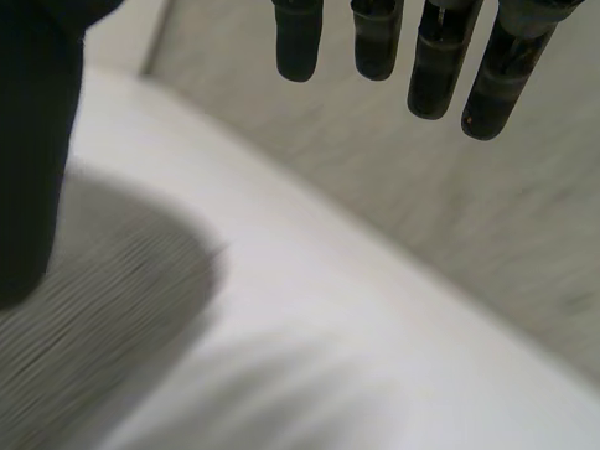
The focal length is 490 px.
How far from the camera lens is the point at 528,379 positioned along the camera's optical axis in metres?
0.492

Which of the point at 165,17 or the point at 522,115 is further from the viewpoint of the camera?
the point at 165,17

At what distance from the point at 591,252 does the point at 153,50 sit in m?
0.759

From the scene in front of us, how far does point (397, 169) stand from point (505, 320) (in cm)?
23.5

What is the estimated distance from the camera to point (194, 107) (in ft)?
2.777

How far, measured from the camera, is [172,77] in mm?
876

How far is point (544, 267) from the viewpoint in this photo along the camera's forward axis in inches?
22.67

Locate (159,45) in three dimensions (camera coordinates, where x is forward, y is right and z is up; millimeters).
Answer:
(888, -255, 325)

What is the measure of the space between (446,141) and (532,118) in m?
0.099

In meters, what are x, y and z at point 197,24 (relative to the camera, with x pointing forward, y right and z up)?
(0.841, -0.175, 0.342)

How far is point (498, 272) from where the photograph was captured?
60.2 cm

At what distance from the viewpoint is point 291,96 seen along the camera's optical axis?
74.8 centimetres

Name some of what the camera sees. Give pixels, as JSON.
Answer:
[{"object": "towel", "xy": [25, 366]}]

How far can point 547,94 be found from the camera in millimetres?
569

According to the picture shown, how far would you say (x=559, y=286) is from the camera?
1.863 feet

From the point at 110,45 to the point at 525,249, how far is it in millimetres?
706

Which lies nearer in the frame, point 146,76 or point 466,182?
point 466,182

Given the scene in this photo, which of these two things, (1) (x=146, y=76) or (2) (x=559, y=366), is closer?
(2) (x=559, y=366)
